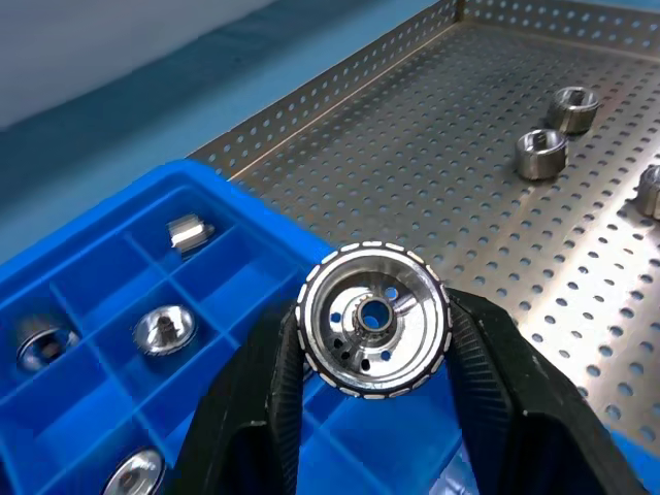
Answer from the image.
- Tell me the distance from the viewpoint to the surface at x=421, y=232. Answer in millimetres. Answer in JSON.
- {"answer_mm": 304}
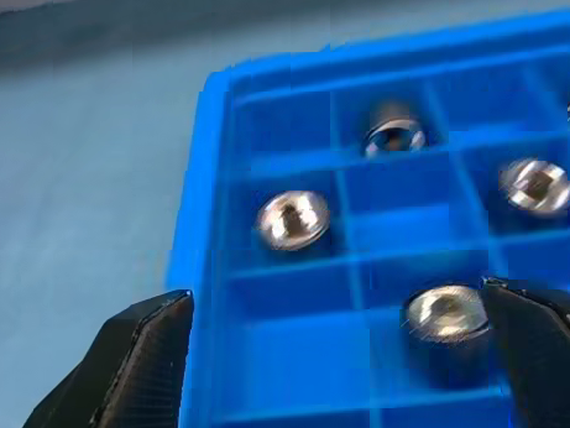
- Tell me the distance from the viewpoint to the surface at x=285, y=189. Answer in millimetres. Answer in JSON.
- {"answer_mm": 222}
